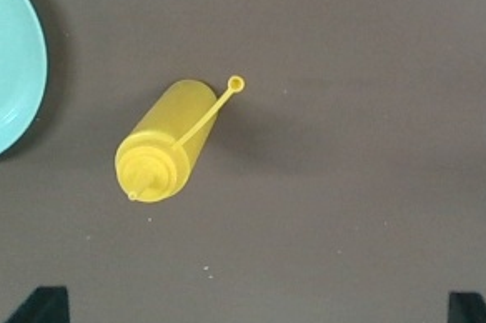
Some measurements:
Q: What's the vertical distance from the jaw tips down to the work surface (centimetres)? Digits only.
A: 37.4
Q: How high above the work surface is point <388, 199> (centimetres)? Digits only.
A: 0.0
